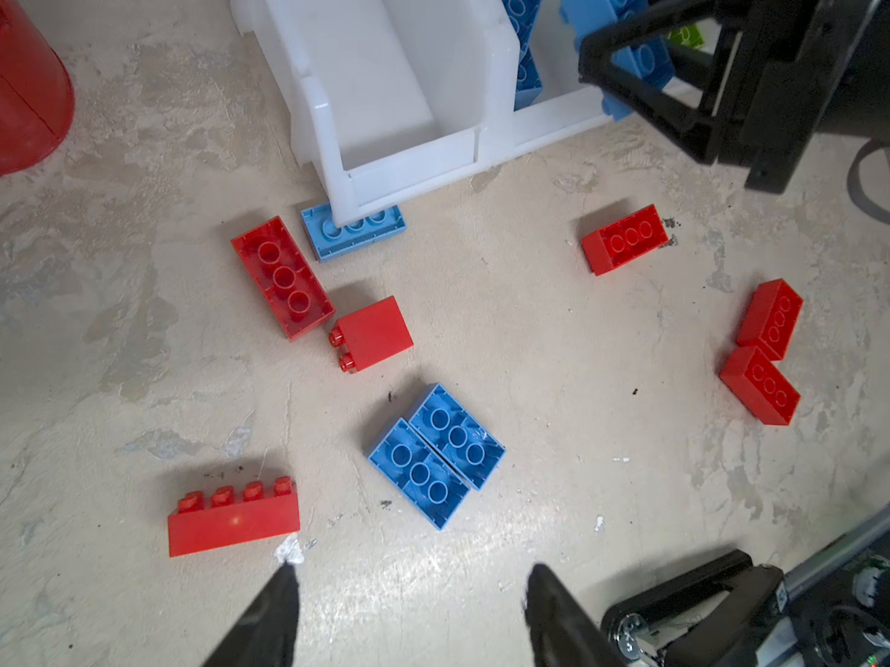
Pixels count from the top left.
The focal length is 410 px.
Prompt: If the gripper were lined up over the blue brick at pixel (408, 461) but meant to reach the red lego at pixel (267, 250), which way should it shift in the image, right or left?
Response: left

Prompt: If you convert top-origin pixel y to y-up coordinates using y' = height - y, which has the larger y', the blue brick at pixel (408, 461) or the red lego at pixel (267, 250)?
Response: the red lego

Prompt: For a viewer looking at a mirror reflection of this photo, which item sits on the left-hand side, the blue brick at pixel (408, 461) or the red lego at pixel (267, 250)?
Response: the blue brick

